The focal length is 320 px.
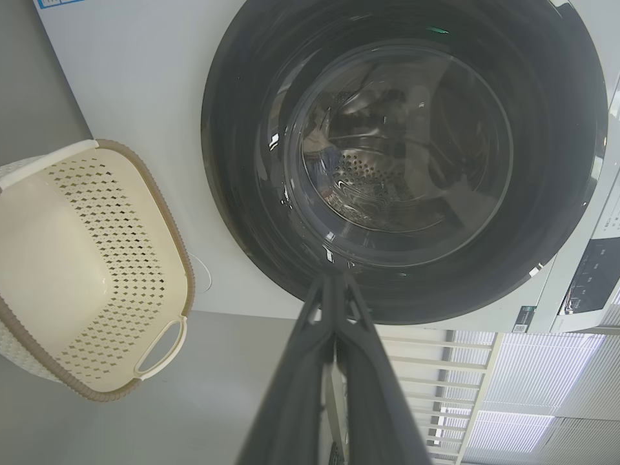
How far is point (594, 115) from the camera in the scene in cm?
29.7

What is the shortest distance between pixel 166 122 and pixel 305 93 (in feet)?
0.640

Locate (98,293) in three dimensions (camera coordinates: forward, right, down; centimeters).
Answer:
(53.6, -34.2, 10.0)

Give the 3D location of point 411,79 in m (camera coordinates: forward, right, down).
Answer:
(0.388, 0.125, -0.190)

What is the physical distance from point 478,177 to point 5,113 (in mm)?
612

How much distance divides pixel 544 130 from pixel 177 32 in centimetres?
43.5

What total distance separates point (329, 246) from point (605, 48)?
16.42 inches

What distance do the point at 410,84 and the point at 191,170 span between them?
325 mm

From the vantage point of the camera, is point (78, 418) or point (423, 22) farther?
point (78, 418)

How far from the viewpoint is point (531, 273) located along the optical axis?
1.283ft

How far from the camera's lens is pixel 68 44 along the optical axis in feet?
1.384

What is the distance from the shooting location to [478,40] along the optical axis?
0.314m

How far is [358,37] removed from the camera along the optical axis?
362 millimetres

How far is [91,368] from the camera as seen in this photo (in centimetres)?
45.4

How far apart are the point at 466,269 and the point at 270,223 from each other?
0.297 m

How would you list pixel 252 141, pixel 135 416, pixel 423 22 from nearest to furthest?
pixel 423 22 < pixel 252 141 < pixel 135 416

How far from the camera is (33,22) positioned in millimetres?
424

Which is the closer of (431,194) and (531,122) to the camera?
(531,122)

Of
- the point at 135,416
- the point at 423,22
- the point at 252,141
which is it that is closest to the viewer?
the point at 423,22

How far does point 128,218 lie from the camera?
0.483m

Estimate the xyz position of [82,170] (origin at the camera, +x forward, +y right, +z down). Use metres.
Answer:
(0.422, -0.284, -0.078)

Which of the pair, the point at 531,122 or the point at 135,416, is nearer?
the point at 531,122

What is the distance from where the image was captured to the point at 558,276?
0.458 meters
